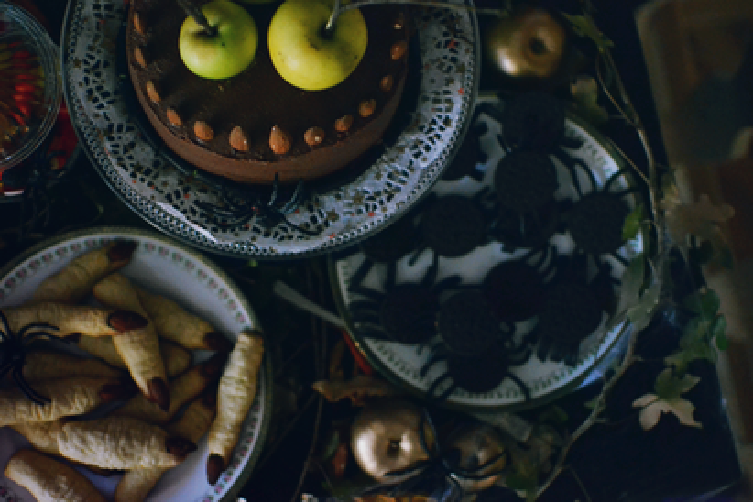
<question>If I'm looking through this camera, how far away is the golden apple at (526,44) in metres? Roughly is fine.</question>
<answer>0.66</answer>
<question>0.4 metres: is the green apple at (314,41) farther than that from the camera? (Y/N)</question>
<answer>Y</answer>
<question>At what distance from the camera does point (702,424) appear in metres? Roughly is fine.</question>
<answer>0.69</answer>
